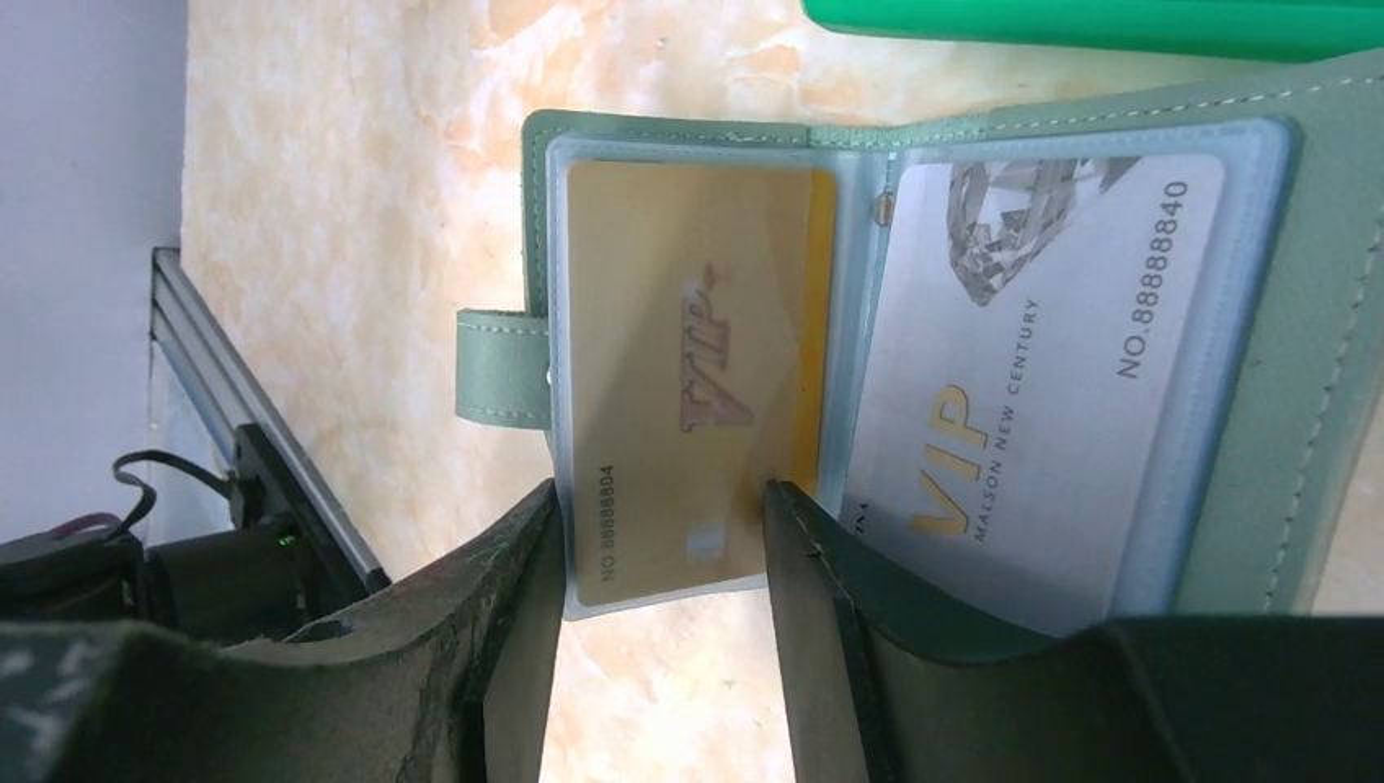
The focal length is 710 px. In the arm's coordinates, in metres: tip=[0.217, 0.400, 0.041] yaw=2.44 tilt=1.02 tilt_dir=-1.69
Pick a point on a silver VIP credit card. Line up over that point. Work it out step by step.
Silver VIP credit card: at (1074, 260)
Spot straight below the gripper: (673, 493)
Error right in the picture ≈ 0.075 m
Error up in the picture ≈ 0.043 m
Picture right, in the arm's axes = (cos(yaw), sin(yaw)) = (cos(2.44), sin(2.44)) = (-0.764, 0.645)
Picture up, in the arm's axes = (-sin(yaw), cos(yaw)) = (-0.645, -0.764)
Move = error right × picture right + error up × picture up = 0.075 × (-0.764, 0.645) + 0.043 × (-0.645, -0.764) = (-0.085, 0.016) m
New position = tip + move = (0.217, 0.400) + (-0.085, 0.016) = (0.132, 0.416) m
Length of the move = √((-0.085)² + 0.016²) = 0.086 m
Lined up already (within 0.02 m)? 0.086 ≥ 0.02, so no
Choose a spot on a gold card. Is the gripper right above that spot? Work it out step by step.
Gold card: at (699, 240)
Spot straight below the gripper: (673, 493)
Error right in the picture ≈ 0.015 m
Error up in the picture ≈ 0.051 m
Picture right, in the arm's axes = (cos(yaw), sin(yaw)) = (cos(2.44), sin(2.44)) = (-0.764, 0.645)
Picture up, in the arm's axes = (-sin(yaw), cos(yaw)) = (-0.645, -0.764)
Move = error right × picture right + error up × picture up = 0.015 × (-0.764, 0.645) + 0.051 × (-0.645, -0.764) = (-0.044, -0.029) m
New position = tip + move = (0.217, 0.400) + (-0.044, -0.029) = (0.173, 0.371) m
Length of the move = √((-0.044)² + (-0.029)²) = 0.053 m
Lined up (within 0.02 m)? 0.053 ≥ 0.02, so no
